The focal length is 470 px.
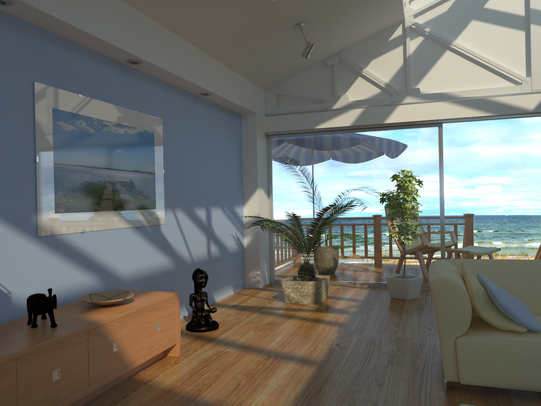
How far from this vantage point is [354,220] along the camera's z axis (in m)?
5.92

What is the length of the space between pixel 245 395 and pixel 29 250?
5.01 ft

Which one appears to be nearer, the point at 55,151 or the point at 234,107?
the point at 55,151

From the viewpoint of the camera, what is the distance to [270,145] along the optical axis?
6258mm

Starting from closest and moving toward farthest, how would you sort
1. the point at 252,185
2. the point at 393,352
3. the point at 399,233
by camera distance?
the point at 393,352 → the point at 399,233 → the point at 252,185

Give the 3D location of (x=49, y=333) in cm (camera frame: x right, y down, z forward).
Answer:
(-110, 65, 233)

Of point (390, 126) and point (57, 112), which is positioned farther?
point (390, 126)

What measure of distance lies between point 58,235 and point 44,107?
807 mm

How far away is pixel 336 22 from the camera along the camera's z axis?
5034 millimetres

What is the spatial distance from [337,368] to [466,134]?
9.95 metres

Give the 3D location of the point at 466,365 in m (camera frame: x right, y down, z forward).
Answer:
(1.06, 0.88, 2.54)

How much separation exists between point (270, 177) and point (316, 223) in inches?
62.6

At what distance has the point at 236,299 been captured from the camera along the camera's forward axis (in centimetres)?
525

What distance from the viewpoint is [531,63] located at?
518 centimetres

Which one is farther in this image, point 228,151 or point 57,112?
point 228,151

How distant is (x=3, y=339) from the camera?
226 centimetres

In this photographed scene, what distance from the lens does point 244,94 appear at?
553cm

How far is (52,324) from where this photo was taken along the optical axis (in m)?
2.44

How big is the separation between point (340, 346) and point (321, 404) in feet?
3.33

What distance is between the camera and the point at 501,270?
314 cm

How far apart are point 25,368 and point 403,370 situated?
216cm

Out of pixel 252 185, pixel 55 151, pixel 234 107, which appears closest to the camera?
pixel 55 151

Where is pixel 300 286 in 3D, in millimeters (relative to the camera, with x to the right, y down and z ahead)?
(314, 875, 4929)
